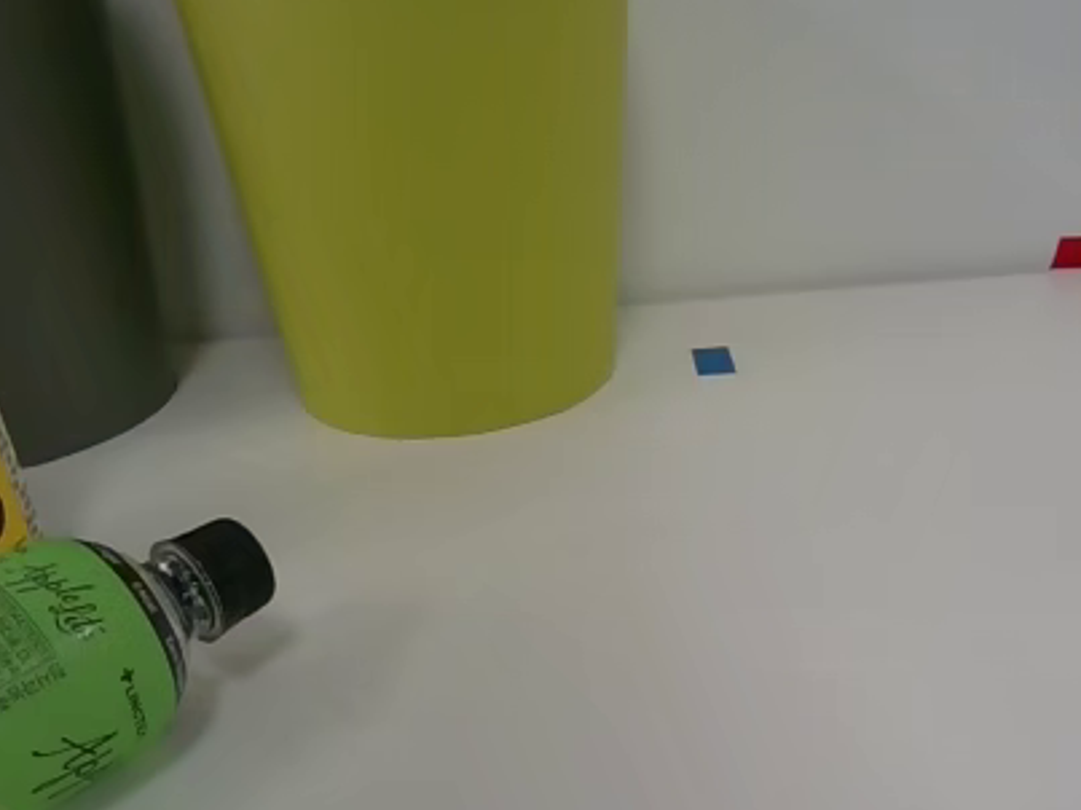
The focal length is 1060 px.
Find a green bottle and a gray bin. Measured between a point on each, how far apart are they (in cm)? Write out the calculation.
Green bottle: pixel (60, 682), depth ≈ 24.6 cm
Gray bin: pixel (28, 148), depth ≈ 41.9 cm
Difference across the image ≈ 21.9 cm
Depth difference = 41.9 − 24.6 = 17.3 cm
Total distance = √(difference across the image² + depth difference²) = √(21.9² + 17.3²) = 27.9 cm
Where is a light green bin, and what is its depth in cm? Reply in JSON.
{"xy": [406, 108], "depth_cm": 38.9}
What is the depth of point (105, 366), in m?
0.484
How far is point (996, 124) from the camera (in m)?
0.572
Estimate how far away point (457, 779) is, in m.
0.275
